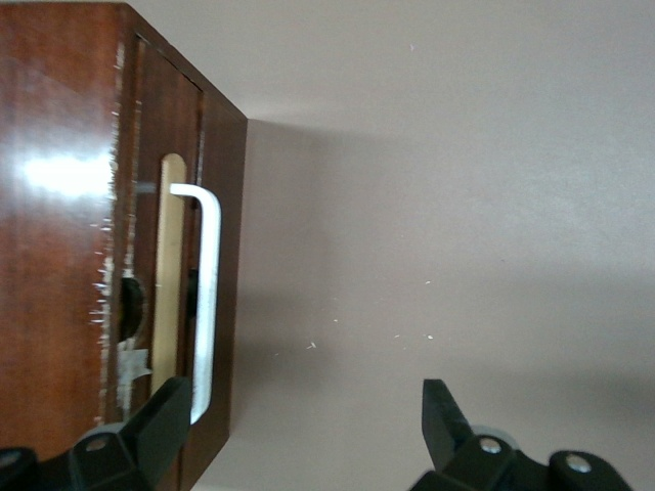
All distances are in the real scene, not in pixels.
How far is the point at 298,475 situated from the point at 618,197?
1.410ft

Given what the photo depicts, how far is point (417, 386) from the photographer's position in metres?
0.406

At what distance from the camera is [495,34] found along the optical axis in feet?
1.280

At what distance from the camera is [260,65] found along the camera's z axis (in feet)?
1.375

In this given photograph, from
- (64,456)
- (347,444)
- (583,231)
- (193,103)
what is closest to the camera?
(64,456)

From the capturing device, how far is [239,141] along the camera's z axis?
0.402 m

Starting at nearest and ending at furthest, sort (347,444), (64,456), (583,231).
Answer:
(64,456) < (583,231) < (347,444)

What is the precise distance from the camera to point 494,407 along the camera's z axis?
397mm

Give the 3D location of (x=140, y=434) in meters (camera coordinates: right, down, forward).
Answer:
(-0.056, 0.055, 0.116)

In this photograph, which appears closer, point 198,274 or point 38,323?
point 38,323

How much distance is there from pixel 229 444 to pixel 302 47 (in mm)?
433

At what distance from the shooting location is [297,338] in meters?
0.421

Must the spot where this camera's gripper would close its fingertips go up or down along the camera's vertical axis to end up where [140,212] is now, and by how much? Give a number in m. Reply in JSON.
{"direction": "up", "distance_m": 0.085}

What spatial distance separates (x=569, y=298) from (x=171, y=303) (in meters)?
0.363

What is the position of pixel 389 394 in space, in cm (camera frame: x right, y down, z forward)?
(6.1, 14.9, 41.0)

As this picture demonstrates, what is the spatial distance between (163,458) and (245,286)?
30.0 cm

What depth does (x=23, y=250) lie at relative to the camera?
0.725 ft

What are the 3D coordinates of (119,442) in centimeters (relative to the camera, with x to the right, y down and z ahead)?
(-6.0, 5.5, 11.2)

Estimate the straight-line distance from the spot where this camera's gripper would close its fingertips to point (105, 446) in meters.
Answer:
0.076

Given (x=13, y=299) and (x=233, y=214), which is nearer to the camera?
(x=13, y=299)

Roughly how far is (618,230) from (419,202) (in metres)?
0.193

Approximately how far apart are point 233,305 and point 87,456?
31.7 centimetres

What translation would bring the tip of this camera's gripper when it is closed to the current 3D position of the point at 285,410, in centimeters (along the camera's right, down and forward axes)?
(-3.8, 11.0, 25.9)

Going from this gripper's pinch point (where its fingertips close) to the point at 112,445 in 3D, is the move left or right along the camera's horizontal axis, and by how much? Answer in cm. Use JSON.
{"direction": "left", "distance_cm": 5.1}

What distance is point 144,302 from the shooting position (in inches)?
9.79

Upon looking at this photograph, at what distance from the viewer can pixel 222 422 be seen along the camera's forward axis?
40.4cm

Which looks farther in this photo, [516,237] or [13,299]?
[516,237]
